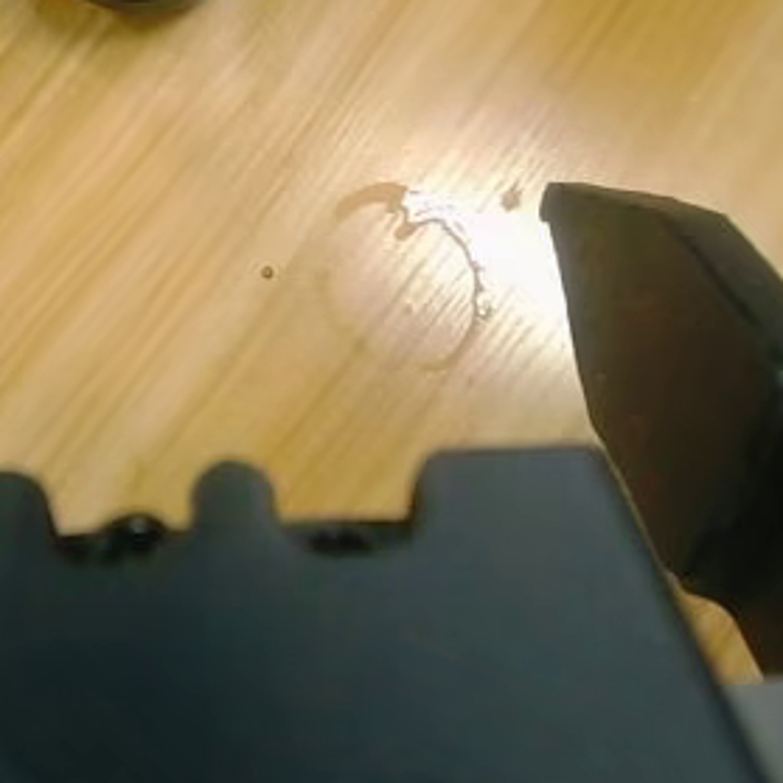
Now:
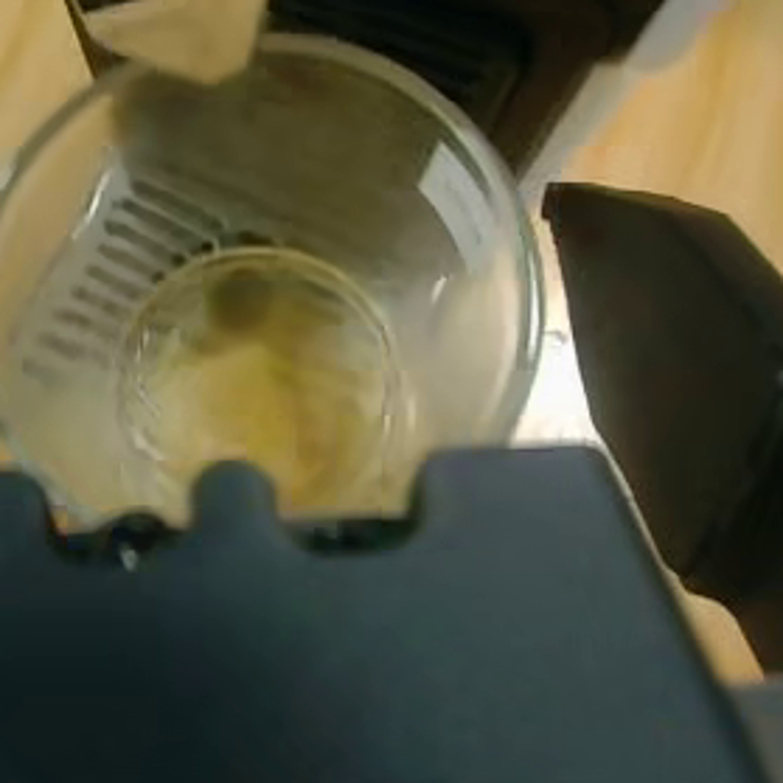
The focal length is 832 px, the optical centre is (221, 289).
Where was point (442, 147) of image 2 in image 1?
out of view
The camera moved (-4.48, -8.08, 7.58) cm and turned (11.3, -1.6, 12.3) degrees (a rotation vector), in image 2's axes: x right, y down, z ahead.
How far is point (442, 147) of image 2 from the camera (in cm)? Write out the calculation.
Same point in image 1: out of view, so can't triangulate
Estimated depth ~ 11.3 cm
